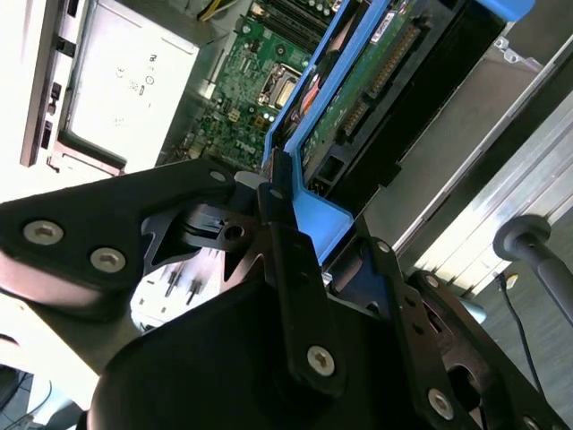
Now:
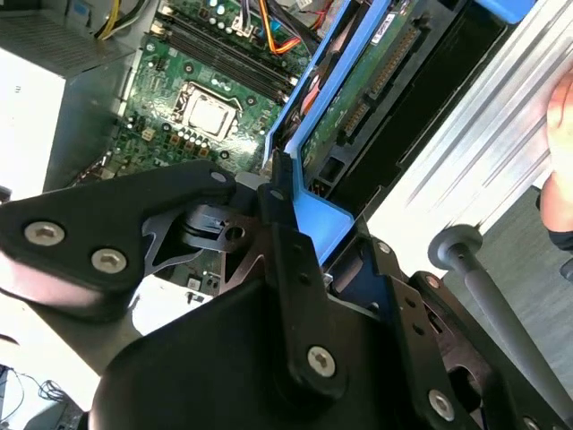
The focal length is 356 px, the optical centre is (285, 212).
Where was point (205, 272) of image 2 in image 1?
hidden
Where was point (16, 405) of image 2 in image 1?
[44, 398]
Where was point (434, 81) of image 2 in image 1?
moved
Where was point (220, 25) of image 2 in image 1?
[319, 7]
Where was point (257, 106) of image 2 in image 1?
hidden
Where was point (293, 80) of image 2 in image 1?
hidden
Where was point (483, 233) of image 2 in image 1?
[551, 223]
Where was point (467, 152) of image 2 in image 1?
[544, 140]
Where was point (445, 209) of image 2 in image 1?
[515, 198]
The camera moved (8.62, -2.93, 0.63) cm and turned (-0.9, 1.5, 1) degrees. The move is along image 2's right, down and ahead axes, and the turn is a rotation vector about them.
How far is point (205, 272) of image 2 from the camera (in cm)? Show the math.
In image 1: hidden, so can't triangulate
Depth by eye ≈ 37.9 cm
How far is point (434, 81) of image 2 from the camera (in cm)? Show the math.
In image 1: it moved, so can't triangulate
Depth by eye ≈ 11.9 cm
